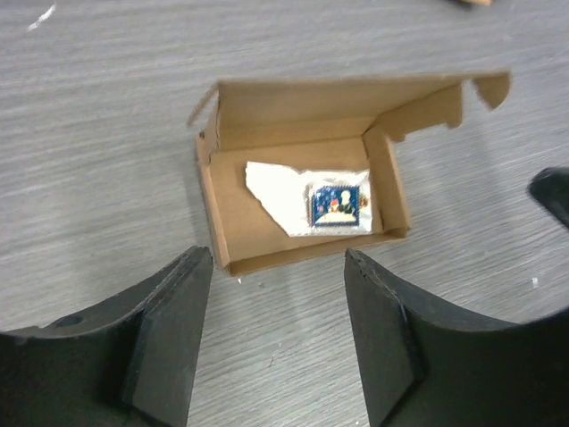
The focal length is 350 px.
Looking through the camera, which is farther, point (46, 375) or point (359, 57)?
point (359, 57)

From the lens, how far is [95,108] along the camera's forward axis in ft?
0.739

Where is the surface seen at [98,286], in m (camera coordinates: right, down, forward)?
(-0.111, 0.043, 0.207)

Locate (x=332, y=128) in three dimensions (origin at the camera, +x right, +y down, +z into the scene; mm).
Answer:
(33, -59, 242)

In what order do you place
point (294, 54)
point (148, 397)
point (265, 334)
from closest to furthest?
point (148, 397) < point (265, 334) < point (294, 54)

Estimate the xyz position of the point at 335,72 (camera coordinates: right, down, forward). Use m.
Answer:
(0.041, -0.112, 0.279)

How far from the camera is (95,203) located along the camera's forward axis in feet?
0.706

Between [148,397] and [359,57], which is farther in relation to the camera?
[359,57]

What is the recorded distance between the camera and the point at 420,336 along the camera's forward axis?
2.80 inches

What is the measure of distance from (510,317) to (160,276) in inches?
11.39

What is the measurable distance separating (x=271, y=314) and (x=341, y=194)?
0.316ft

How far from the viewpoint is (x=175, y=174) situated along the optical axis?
0.232 m

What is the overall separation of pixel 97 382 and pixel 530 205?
1.165 ft

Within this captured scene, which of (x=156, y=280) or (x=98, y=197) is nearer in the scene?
(x=156, y=280)

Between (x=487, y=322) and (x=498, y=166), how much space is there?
0.933 ft

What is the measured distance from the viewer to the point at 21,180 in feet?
0.678

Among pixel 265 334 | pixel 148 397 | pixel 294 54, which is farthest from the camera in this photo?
pixel 294 54

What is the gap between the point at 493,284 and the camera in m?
0.283

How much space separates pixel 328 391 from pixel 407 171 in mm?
175

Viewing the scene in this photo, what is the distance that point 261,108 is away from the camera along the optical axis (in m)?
0.170

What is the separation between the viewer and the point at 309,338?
23.5cm

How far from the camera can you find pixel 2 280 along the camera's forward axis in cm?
19.5

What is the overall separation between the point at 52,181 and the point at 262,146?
0.438 feet
